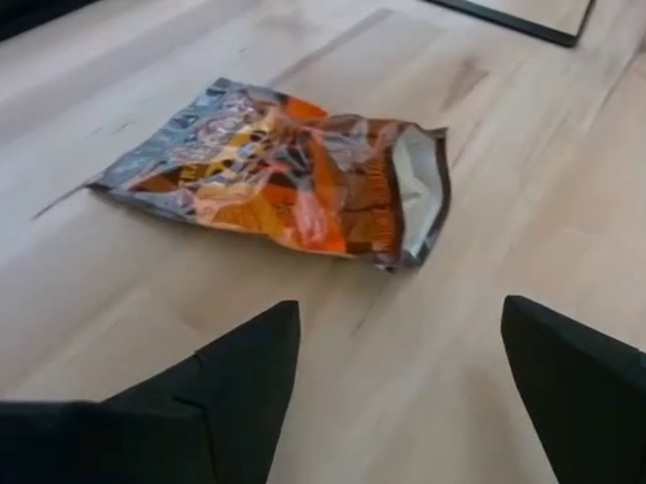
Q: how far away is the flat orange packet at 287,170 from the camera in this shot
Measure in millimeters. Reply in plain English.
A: Looking through the camera, the flat orange packet at 287,170 is about 142 millimetres away.
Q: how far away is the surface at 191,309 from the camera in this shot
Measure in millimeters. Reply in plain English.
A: The range from the camera to the surface at 191,309 is 135 millimetres.
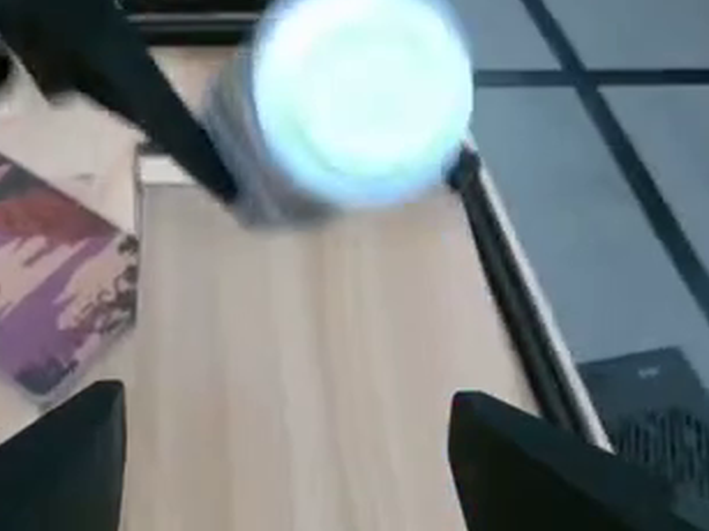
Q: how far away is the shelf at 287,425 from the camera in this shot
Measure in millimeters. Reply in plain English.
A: Looking through the camera, the shelf at 287,425 is about 359 millimetres away.
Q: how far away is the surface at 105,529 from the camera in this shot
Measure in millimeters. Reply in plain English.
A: The range from the camera to the surface at 105,529 is 87 millimetres.
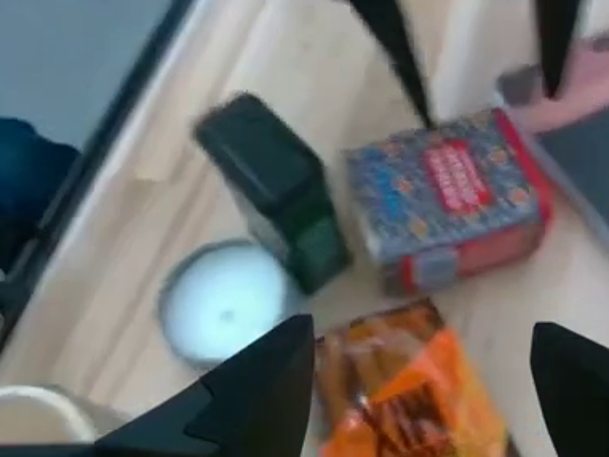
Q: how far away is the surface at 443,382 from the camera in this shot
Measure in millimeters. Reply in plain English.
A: Looking through the camera, the surface at 443,382 is about 205 millimetres away.
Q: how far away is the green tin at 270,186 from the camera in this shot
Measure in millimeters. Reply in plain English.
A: The range from the camera to the green tin at 270,186 is 196 millimetres.
